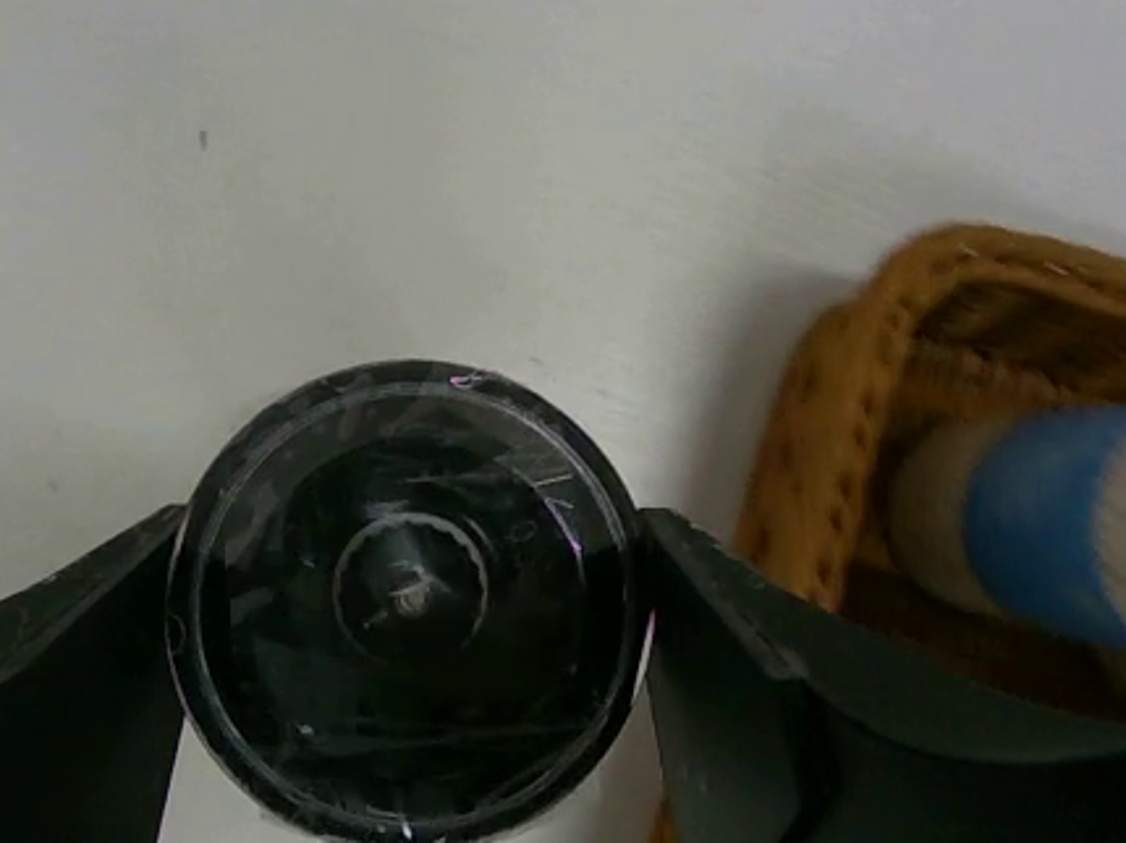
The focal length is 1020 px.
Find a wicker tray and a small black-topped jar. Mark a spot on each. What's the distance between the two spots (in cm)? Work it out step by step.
Wicker tray: pixel (980, 323), depth ≈ 29.6 cm
Small black-topped jar: pixel (409, 624), depth ≈ 12.4 cm
Offset in the image plane ≈ 16.8 cm
Depth offset = 29.6 - 12.4 = 17.2 cm
Straight-line distance = sqrt(offset in the image plane^2 + depth offset^2) = sqrt(16.8^2 + 17.2^2) = 24.0 cm
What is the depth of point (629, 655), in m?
0.127
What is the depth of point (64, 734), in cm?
9.5
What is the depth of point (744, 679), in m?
0.093
